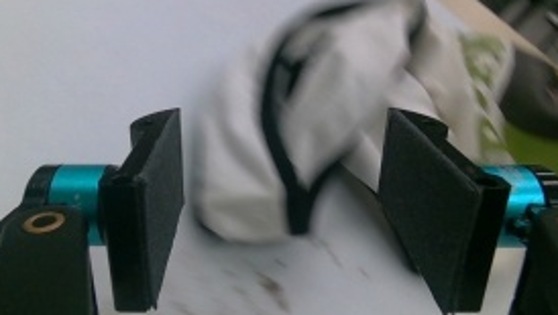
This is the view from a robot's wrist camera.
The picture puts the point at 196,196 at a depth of 172 millimeters.
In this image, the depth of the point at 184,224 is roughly 168 millimeters.
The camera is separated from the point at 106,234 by 76 millimeters.
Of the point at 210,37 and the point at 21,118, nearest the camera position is the point at 21,118.
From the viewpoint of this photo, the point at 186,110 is 201 millimeters away.
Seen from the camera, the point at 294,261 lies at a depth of 177 millimeters.
